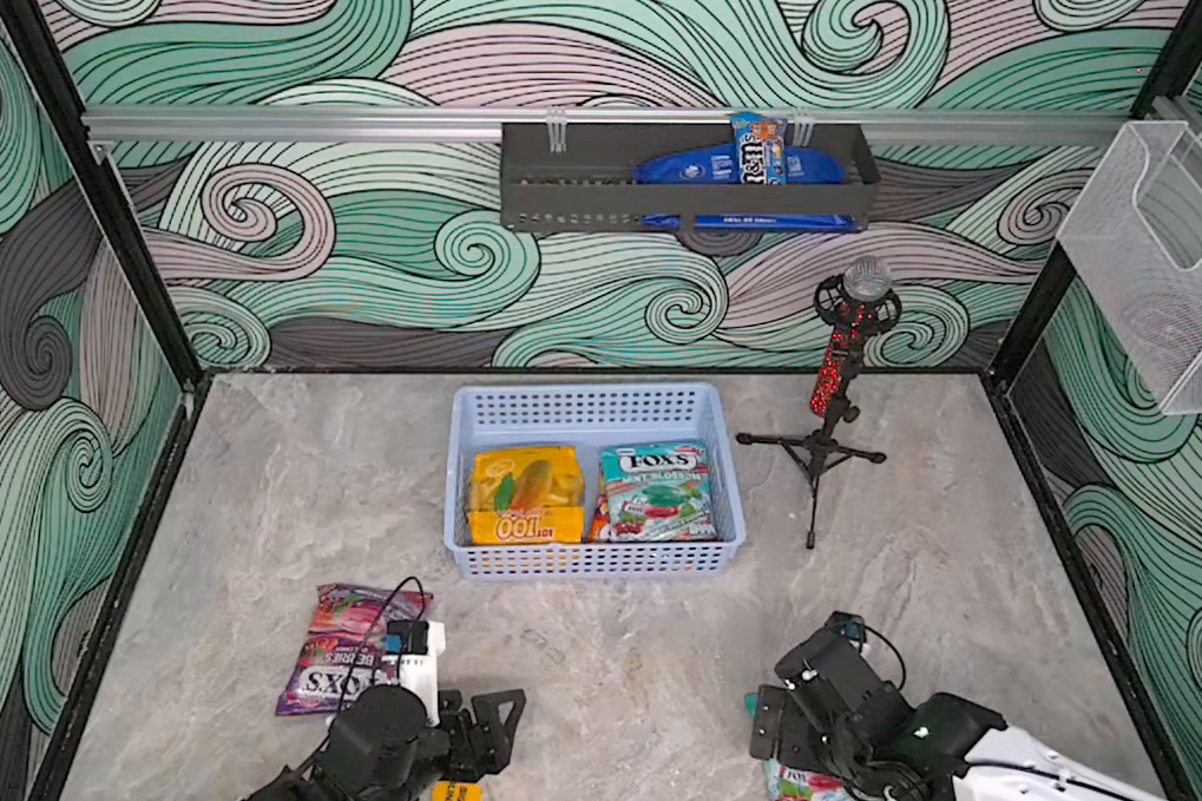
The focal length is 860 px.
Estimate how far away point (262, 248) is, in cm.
112.2
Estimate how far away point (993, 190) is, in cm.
106.1
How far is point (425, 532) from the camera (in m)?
1.06
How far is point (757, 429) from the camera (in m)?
1.18
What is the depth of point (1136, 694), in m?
0.98
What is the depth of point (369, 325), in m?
1.24
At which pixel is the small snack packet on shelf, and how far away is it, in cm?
(761, 137), 92.9 cm
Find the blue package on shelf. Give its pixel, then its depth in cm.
(684, 165), 95.0 cm
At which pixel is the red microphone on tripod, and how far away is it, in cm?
(862, 297), 96.1 cm
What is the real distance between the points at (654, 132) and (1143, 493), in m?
0.70
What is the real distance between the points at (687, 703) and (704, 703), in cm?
1.9
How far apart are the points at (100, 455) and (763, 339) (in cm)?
89.1
